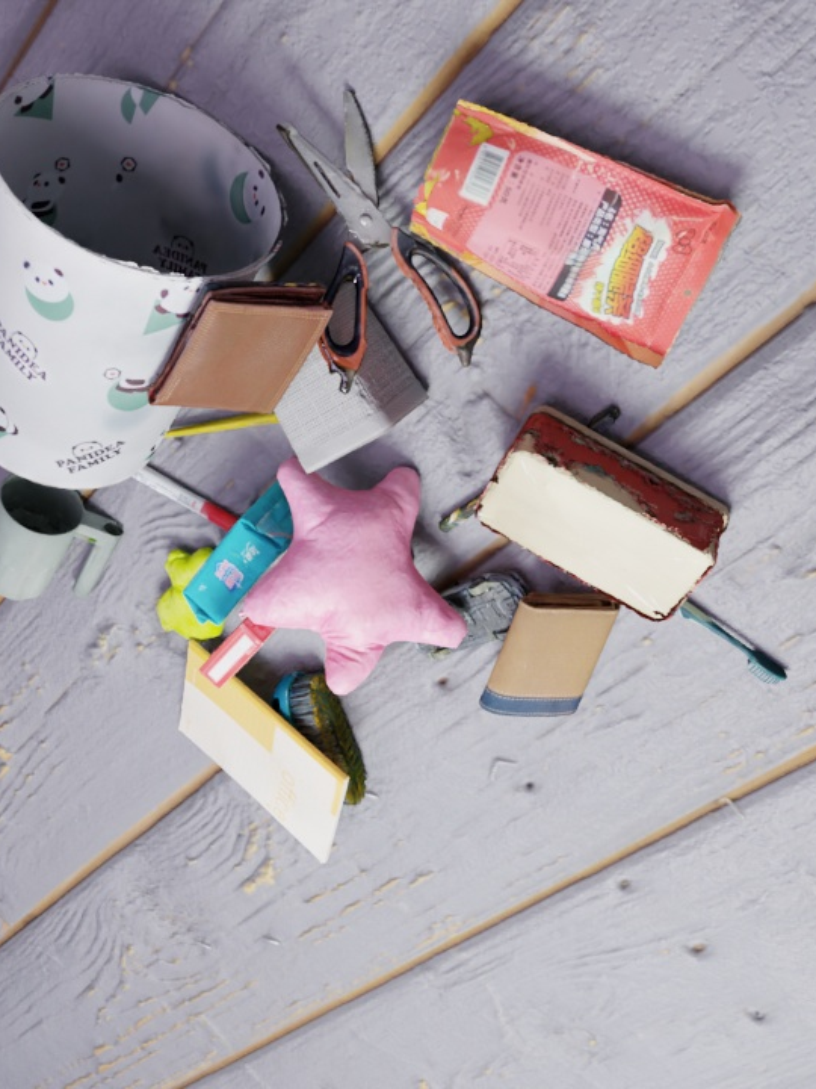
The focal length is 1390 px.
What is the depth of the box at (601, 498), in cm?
102.3
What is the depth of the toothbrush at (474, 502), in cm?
108.2
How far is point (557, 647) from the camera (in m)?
1.104
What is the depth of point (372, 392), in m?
1.038
